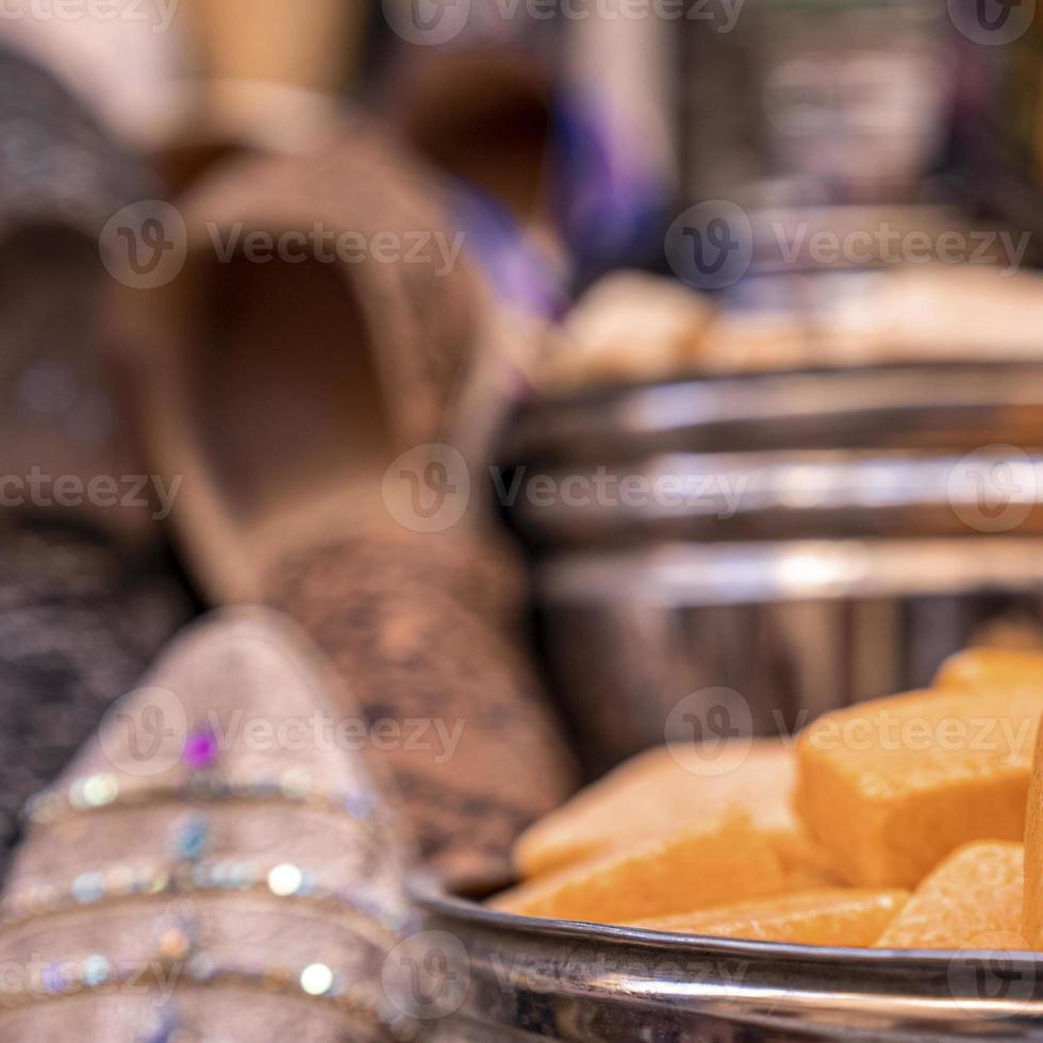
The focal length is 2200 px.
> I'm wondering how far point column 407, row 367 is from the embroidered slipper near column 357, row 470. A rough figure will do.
4 centimeters
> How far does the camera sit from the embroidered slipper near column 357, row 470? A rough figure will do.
57 centimeters
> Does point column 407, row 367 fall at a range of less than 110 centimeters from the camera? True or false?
true
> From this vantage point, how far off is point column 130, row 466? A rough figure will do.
55 centimeters
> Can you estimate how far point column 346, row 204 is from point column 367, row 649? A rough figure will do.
12 centimeters
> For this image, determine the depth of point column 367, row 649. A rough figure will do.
51 centimeters
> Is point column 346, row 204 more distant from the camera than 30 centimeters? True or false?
true
